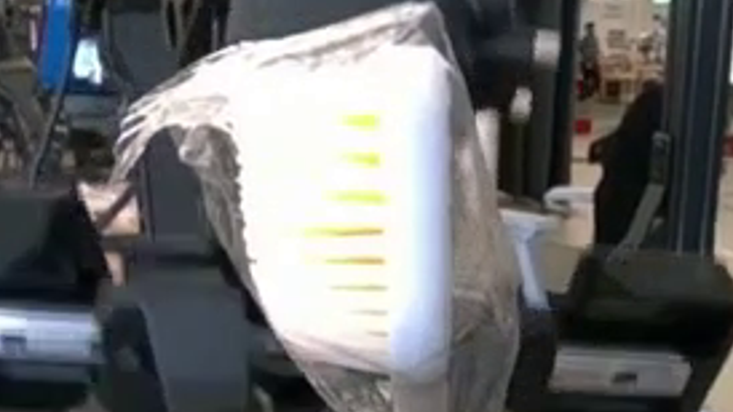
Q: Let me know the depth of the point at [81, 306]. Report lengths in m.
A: around 0.189 m
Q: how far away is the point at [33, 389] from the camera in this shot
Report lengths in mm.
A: around 193 mm
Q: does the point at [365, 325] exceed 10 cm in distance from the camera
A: no
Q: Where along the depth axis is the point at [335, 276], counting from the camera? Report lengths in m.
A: around 0.084 m
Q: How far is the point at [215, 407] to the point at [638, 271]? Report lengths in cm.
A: around 9.9 cm
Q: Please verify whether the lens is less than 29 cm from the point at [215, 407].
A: yes
